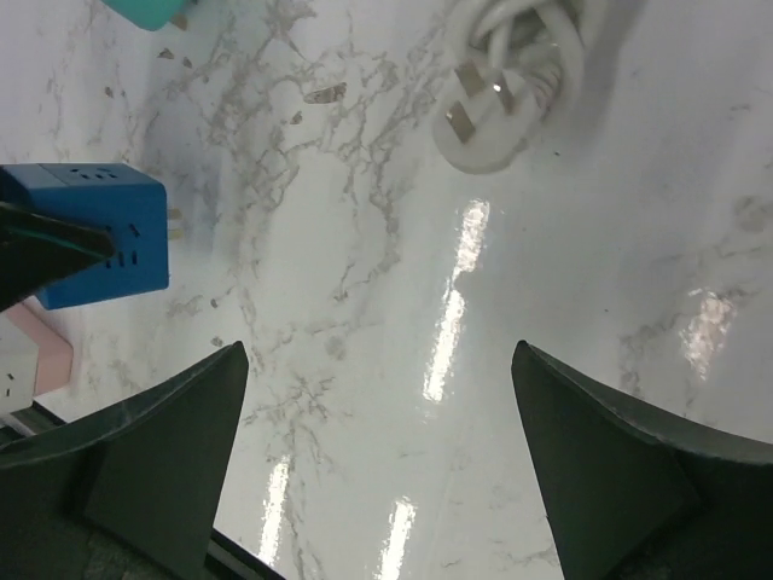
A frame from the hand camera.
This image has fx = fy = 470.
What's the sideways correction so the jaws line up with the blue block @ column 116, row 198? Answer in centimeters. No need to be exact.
Left 13 cm.
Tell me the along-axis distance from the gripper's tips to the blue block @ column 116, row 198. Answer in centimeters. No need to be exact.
Approximately 10 cm.
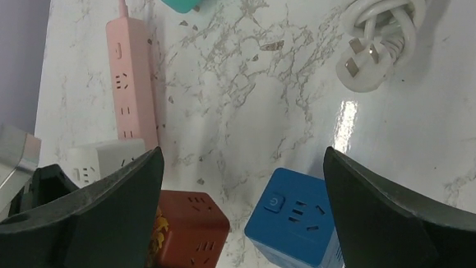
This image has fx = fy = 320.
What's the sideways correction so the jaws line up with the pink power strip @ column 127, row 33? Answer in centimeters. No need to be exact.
Left 13 cm.
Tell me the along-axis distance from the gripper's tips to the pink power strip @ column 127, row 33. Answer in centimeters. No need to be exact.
Approximately 23 cm.
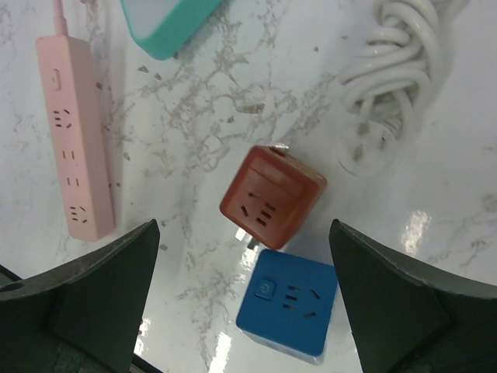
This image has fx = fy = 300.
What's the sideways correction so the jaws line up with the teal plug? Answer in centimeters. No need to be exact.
Left 7 cm.
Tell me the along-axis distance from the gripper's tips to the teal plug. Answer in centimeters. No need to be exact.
Approximately 17 cm.
